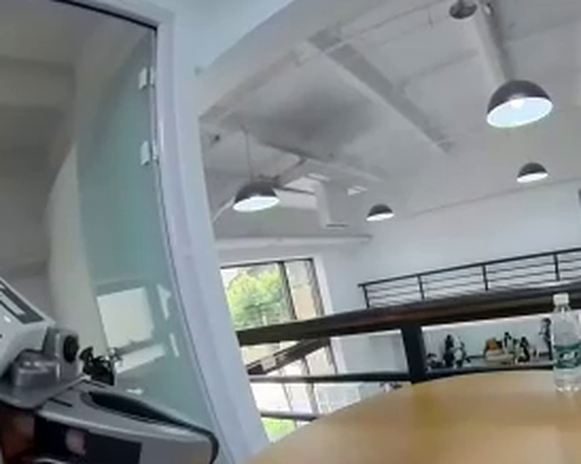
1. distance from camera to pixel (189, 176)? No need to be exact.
Estimated at 141 cm.
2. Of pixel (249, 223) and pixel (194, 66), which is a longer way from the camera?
It would be pixel (249, 223).
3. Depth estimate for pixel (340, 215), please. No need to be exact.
The depth is 499 cm.
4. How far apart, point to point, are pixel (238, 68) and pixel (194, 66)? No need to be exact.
I'd say 21 cm.
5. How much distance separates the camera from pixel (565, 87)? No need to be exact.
It's roughly 399 cm from the lens.
